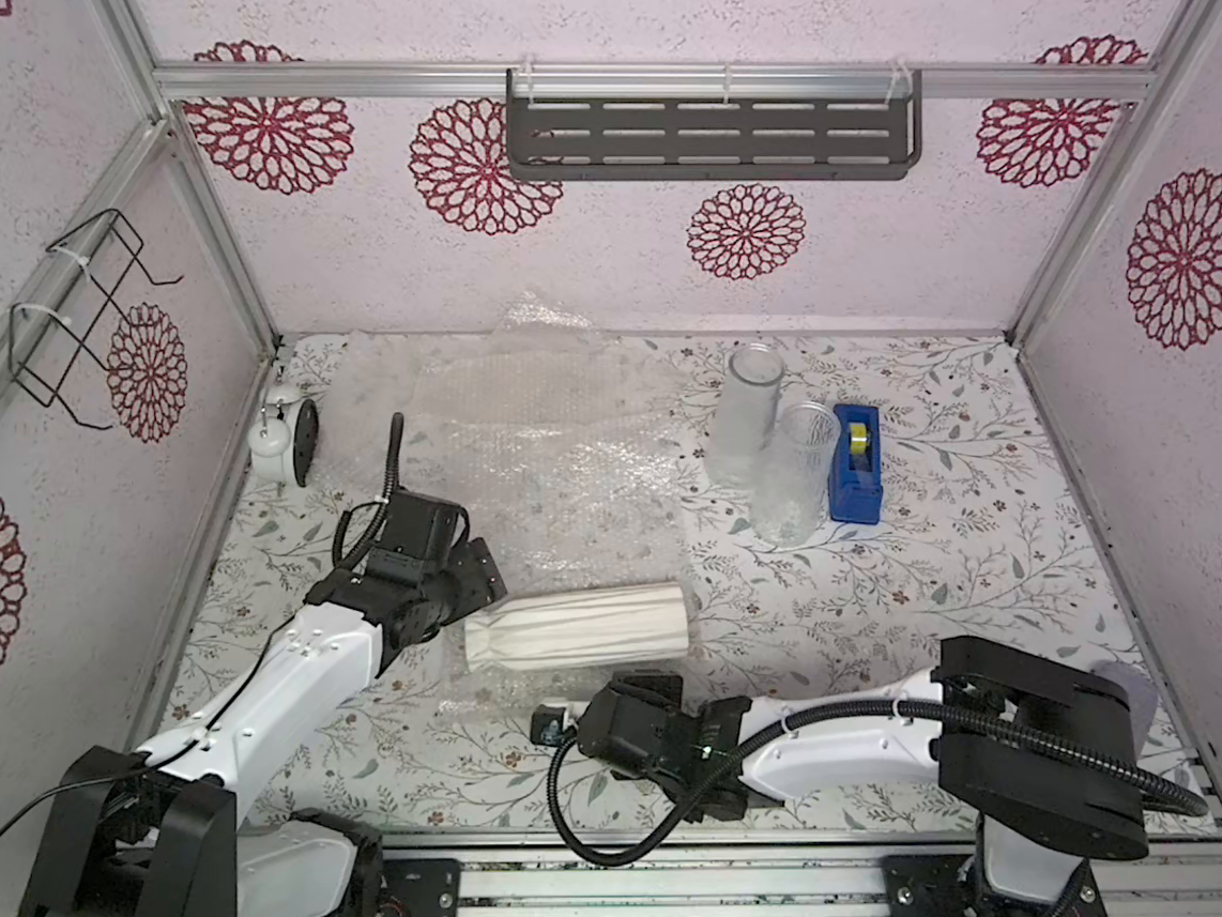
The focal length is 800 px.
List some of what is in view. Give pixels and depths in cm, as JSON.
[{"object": "blue tape dispenser", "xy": [855, 490], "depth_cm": 98.1}]
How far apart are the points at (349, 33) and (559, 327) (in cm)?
48.8
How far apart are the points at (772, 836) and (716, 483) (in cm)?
42.1
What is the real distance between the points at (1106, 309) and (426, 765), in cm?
103.7
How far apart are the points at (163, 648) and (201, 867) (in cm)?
65.5
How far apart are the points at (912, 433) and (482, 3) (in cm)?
78.7
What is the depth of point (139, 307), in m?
0.958
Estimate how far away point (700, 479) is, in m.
1.071
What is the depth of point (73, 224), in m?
0.822
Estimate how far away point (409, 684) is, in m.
0.894
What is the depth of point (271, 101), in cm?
98.1
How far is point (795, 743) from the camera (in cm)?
56.3
